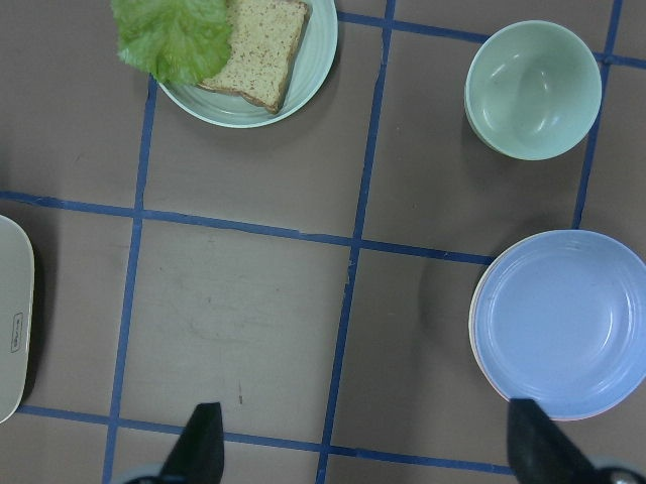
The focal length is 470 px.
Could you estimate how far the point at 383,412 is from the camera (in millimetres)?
537

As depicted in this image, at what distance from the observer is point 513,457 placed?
14.3cm

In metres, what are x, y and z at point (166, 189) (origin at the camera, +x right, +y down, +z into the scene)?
(-0.178, -0.058, 0.516)

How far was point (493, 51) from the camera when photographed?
482 millimetres

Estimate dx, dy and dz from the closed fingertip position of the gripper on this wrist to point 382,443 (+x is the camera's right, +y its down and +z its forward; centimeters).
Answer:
(5.1, 17.5, 37.9)

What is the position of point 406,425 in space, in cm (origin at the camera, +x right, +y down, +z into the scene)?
(9.1, 21.2, 53.8)

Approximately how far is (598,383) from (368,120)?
388 millimetres

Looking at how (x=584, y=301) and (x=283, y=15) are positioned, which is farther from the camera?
(x=584, y=301)

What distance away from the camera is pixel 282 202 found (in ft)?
1.701

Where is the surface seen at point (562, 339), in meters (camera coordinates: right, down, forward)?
(0.266, 0.111, 0.527)

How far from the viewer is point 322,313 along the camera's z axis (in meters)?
0.528

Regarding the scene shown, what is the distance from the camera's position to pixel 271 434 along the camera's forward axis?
53.6 centimetres

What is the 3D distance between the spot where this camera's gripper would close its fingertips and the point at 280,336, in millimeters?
377

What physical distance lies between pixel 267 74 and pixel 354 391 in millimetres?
362

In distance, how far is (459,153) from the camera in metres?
0.518

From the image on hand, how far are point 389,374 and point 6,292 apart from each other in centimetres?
41.1

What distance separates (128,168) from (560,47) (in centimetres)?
47.1

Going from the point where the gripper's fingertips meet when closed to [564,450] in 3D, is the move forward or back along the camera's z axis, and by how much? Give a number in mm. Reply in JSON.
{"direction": "back", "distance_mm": 46}

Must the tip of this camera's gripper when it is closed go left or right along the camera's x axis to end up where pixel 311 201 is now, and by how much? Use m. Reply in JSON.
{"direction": "left", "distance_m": 0.030}

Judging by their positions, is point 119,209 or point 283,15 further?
point 119,209

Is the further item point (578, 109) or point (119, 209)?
point (119, 209)

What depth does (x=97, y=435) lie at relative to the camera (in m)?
0.533

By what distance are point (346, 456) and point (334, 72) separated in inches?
17.13

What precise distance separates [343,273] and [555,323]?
245mm

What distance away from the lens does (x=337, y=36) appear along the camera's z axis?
50.6 cm
